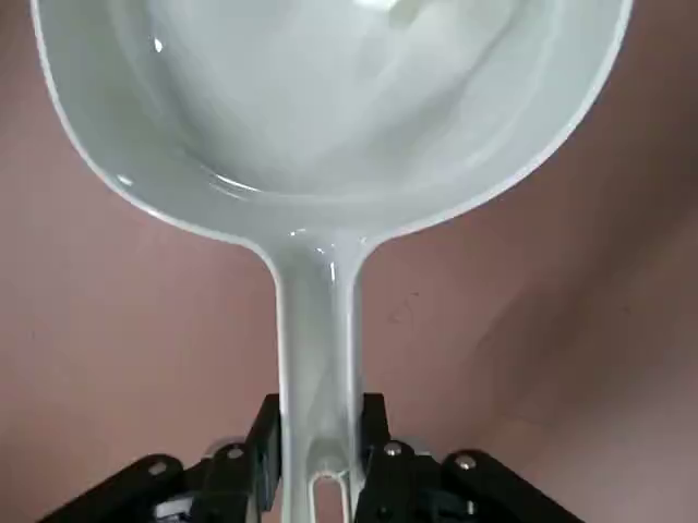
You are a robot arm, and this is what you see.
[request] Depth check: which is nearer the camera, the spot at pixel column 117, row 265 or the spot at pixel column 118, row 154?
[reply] The spot at pixel column 118, row 154
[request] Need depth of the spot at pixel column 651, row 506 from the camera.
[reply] 0.322 meters
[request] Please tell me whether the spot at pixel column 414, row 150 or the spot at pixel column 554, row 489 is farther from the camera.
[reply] The spot at pixel column 554, row 489
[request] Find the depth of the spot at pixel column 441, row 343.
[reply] 0.336 meters
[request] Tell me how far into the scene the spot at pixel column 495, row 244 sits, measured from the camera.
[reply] 0.322 meters
